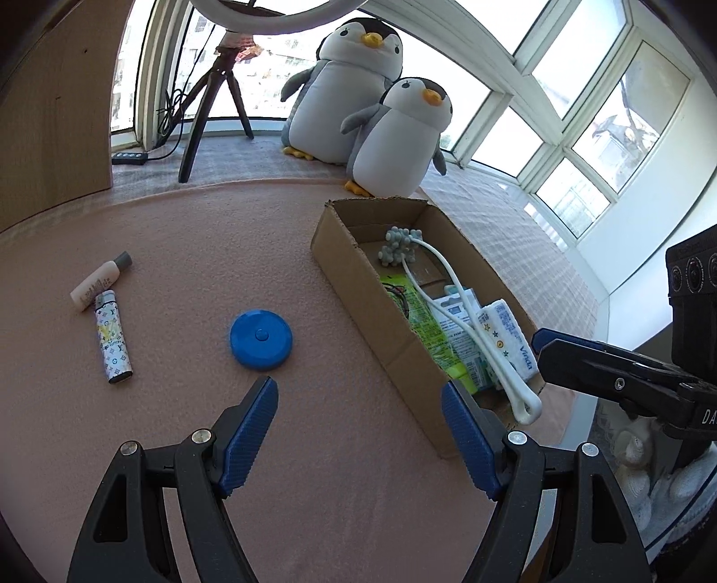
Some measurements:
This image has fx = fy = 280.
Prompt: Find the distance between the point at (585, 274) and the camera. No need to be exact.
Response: That's 892 mm.

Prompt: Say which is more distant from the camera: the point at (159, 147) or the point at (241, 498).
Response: The point at (159, 147) is farther.

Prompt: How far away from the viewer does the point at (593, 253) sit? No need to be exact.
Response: Estimated at 1041 mm.

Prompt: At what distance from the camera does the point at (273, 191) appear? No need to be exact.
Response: Roughly 334 mm.

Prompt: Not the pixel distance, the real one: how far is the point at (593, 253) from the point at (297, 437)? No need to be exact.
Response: My estimate is 1573 mm.

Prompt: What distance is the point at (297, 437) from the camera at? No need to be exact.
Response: It's 181 mm away.

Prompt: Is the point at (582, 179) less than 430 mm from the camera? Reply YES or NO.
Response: NO

